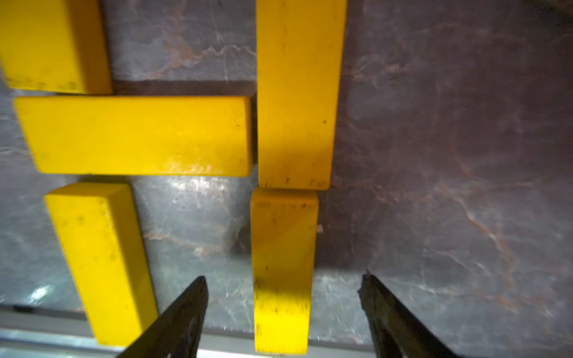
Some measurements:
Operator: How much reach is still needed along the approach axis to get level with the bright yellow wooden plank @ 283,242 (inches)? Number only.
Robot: 0.3
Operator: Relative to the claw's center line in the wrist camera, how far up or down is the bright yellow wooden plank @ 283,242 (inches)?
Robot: up: 0.8
